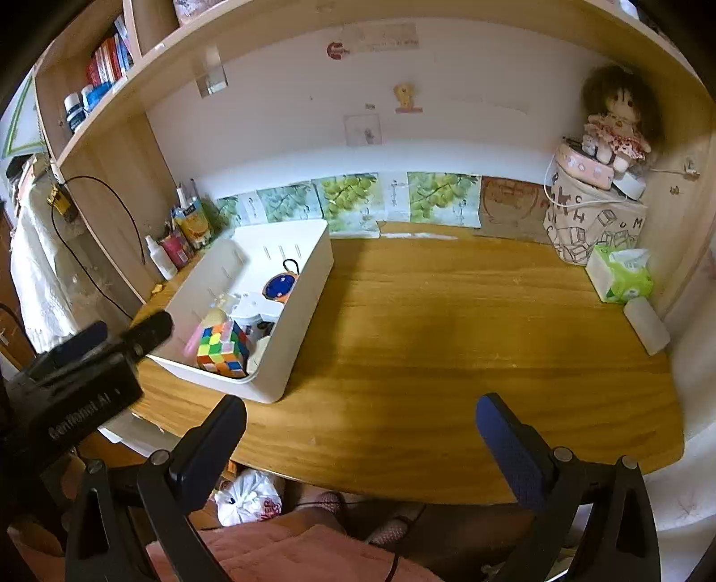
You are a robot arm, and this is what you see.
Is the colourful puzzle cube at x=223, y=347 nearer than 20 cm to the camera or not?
No.
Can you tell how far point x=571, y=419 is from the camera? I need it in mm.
271 mm.
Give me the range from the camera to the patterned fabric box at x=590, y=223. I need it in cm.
35.7 cm.
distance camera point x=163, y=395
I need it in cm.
38.8 cm.
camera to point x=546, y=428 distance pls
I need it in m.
0.274 m.
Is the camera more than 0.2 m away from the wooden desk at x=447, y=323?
Yes.
